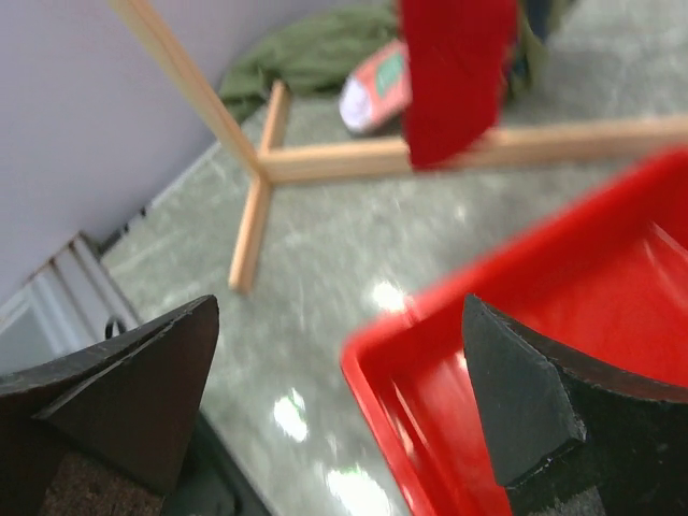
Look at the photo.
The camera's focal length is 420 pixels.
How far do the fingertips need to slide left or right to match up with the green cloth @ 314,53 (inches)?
1.7in to the left
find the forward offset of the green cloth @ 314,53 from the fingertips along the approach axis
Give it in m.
0.414m
